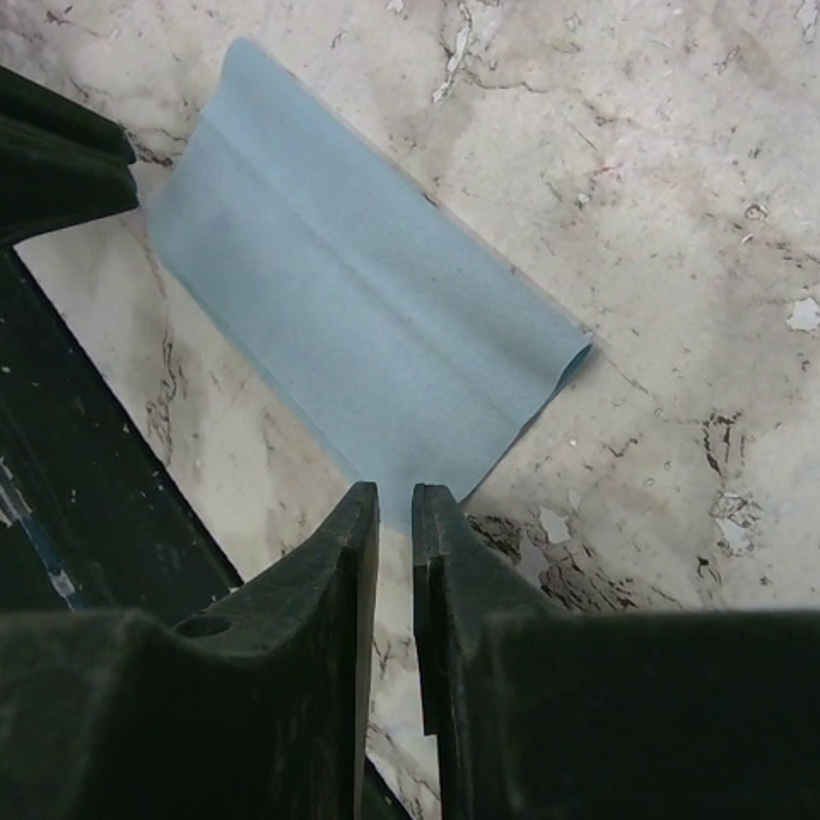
the light blue cloth observed depth ... 170mm
width of the light blue cloth ... 67mm
